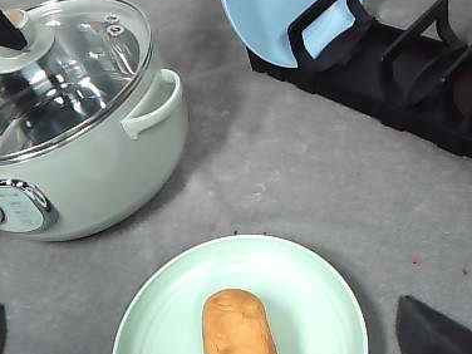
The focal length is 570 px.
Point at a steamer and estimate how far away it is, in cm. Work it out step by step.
Position in the image: (72, 150)
Endpoints: (20, 51), (115, 224)
Span in the image = √((115 - 20)² + (224 - 51)²) = 197 px
Physical span ≈ 18.0 cm
Depth = focal length · physical span / span in the image = 570 · 18.0 / 197 = 52.1 cm
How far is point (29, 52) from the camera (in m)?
0.517
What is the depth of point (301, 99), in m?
0.627
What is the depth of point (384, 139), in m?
0.560
